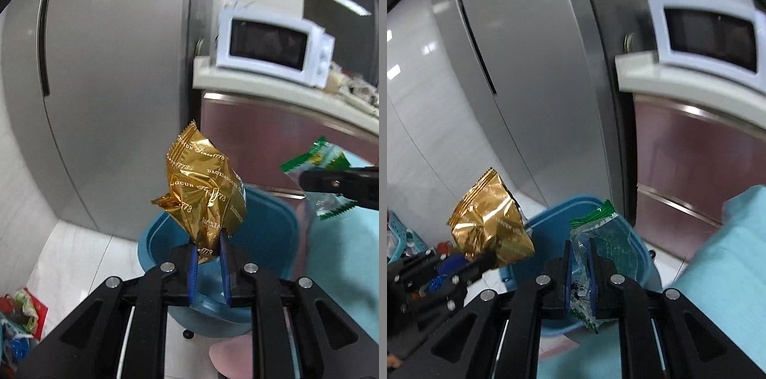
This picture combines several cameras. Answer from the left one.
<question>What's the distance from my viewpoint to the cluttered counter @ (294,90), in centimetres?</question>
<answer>38.3 cm.</answer>
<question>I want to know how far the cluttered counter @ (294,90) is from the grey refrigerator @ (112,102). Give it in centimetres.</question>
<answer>49.8 cm.</answer>
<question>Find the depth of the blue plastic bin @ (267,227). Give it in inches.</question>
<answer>11.7 in.</answer>
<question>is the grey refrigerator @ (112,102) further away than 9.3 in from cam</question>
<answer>Yep.</answer>
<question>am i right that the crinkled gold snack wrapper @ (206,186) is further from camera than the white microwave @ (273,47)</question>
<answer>Nope.</answer>
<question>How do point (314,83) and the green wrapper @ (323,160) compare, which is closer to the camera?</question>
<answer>The green wrapper @ (323,160).</answer>
